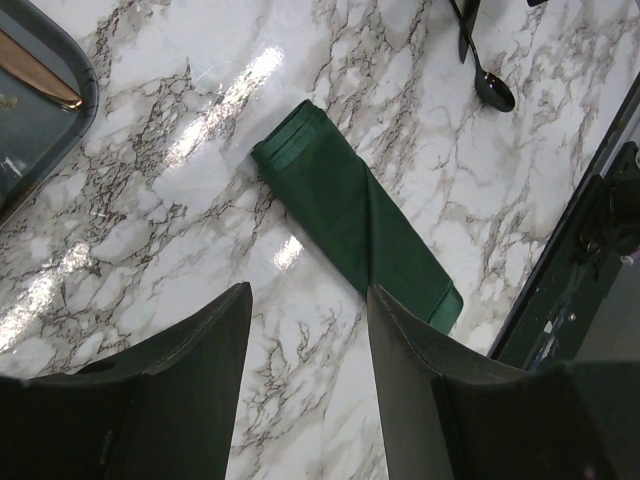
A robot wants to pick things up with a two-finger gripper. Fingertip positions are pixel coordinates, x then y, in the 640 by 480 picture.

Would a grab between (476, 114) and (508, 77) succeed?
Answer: Yes

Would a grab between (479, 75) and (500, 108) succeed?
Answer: No

